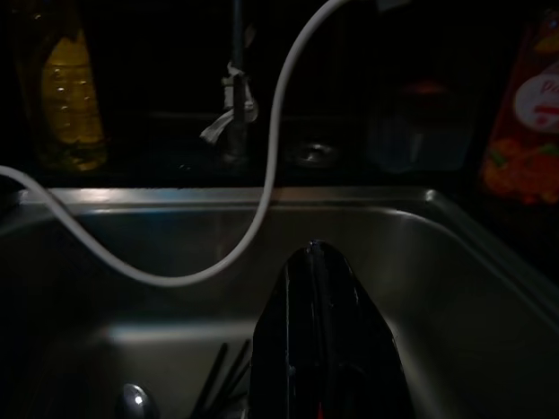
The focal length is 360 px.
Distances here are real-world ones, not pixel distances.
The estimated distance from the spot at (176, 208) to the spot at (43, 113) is 18 centimetres.
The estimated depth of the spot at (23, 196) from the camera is 40 centimetres.
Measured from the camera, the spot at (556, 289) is 29 centimetres away.
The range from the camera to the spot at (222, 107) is 47 centimetres.
